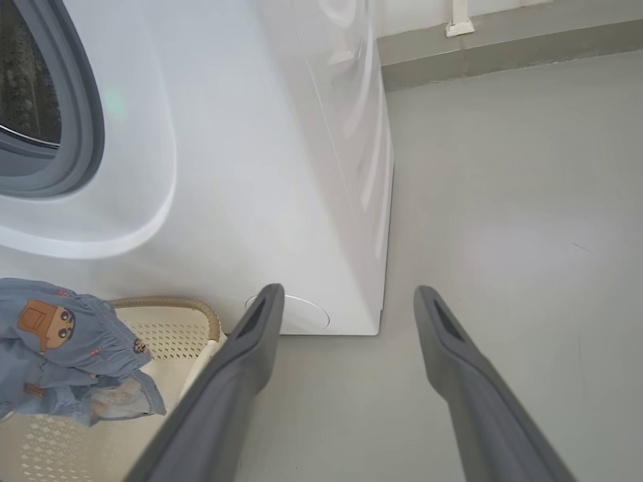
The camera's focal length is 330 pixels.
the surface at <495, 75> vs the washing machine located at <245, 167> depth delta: 55.7 cm
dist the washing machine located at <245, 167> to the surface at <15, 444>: 45.1 cm
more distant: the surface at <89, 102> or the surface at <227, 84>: The surface at <89, 102>
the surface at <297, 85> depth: 20.8 cm
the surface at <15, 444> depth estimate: 38.3 cm
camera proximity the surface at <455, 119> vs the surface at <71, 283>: The surface at <71, 283>
